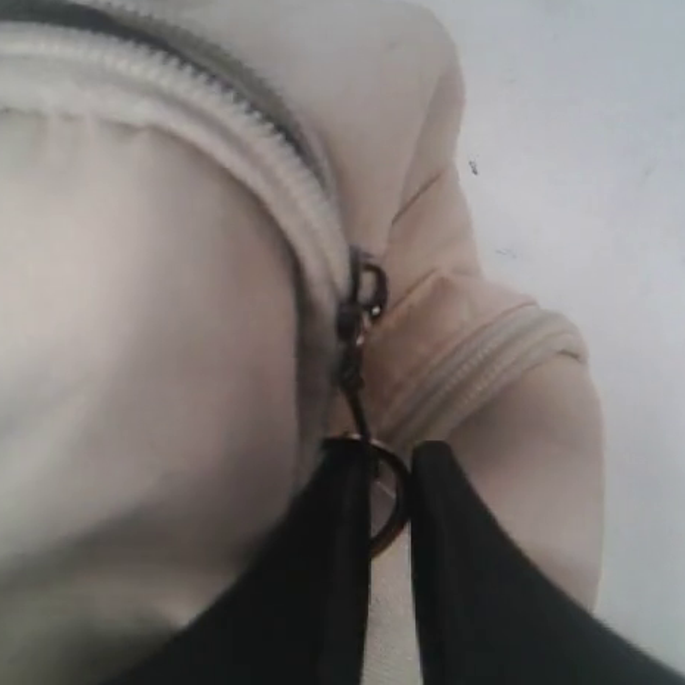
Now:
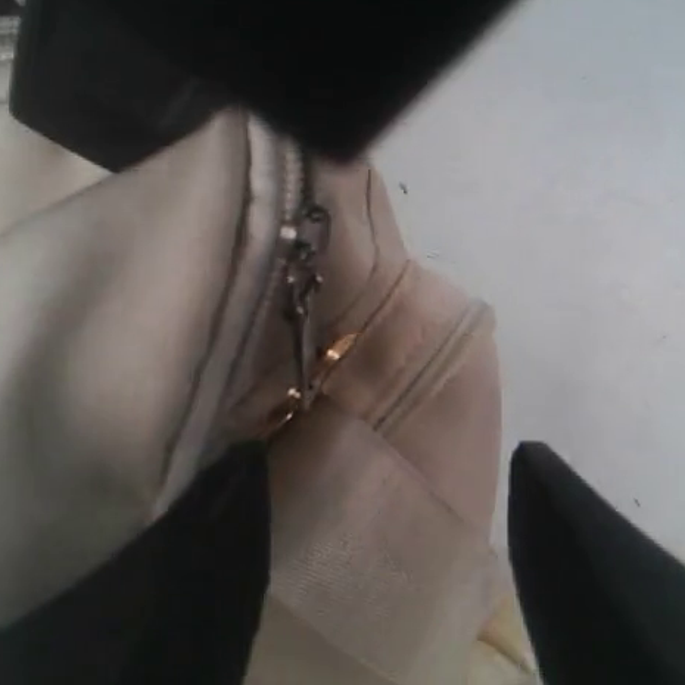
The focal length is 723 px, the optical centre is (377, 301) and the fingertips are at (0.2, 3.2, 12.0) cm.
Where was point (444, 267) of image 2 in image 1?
[519, 274]
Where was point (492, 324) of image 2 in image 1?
[581, 354]
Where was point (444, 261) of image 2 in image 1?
[517, 259]
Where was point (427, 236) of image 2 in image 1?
[499, 229]
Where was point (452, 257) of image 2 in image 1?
[528, 254]
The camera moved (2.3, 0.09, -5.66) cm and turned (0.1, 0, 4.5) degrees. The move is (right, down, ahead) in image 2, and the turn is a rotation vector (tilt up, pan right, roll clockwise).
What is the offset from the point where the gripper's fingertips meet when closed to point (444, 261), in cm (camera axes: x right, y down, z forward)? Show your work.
In image 1: (517, 259)
Lens distortion: small
Corrected for the turn = (517, 259) rotated by (-0.1, 0, -4.5) degrees = (513, 249)
Parallax in x = 513 - 444 = 69 px
Pixels from centre = 513 - 377 = 136 px
Depth = (focal length * move right - pixels from centre * move ahead) / parallax = (723 * 2.3 - 136 * (-5.66)) / 69 = (1662.9 - (-769.76)) / 69 = 2432.66 / 69 = 35.3 cm
Right of the camera = (x - centre x) * depth / focal length = (444 - 377) * 35.3 / 723 = 3.3 cm
Down from the camera = (y - centre y) * depth / focal length = (261 - 301) * 35.3 / 723 = -2.0 cm
Offset = (right, down, depth) - fingertips = (3.3, -2.0, 35.3) - (0.2, 3.2, 12.0) = (3.1, -5.2, 23.3) cm
Between the fingers? no
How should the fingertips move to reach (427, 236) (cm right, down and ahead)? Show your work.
In image 1: (499, 229)
Lens distortion: small
Corrected for the turn = (499, 229) rotated by (-0.1, 0, -4.5) degrees = (493, 221)
Parallax in x = 493 - 427 = 66 px
Pixels from centre = 493 - 377 = 116 px
Depth = (focal length * move right - pixels from centre * move ahead) / parallax = (723 * 2.3 - 116 * (-5.66)) / 66 = (1662.9 - (-656.56)) / 66 = 2319.46 / 66 = 35.1 cm
Right of the camera = (x - centre x) * depth / focal length = (427 - 377) * 35.1 / 723 = 2.4 cm
Down from the camera = (y - centre y) * depth / focal length = (236 - 301) * 35.1 / 723 = -3.2 cm
Offset = (right, down, depth) - fingertips = (2.4, -3.2, 35.1) - (0.2, 3.2, 12.0) = (2.2, -6.4, 23.1) cm
Between the fingers? no
